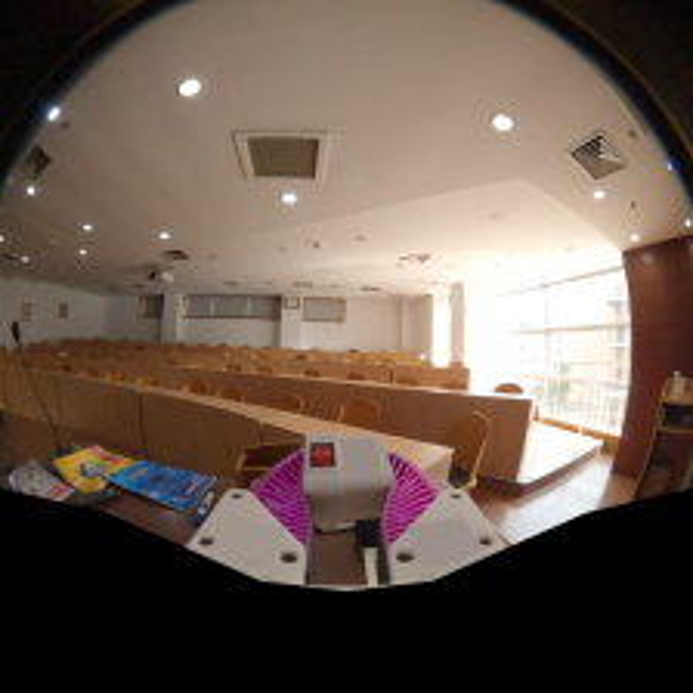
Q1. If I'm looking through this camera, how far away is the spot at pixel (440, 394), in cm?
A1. 245.5

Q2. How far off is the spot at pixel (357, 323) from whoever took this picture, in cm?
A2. 712.7

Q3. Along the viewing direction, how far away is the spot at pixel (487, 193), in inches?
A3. 62.3

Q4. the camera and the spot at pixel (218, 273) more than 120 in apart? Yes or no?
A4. yes

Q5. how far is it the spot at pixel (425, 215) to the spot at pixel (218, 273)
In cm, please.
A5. 375.1

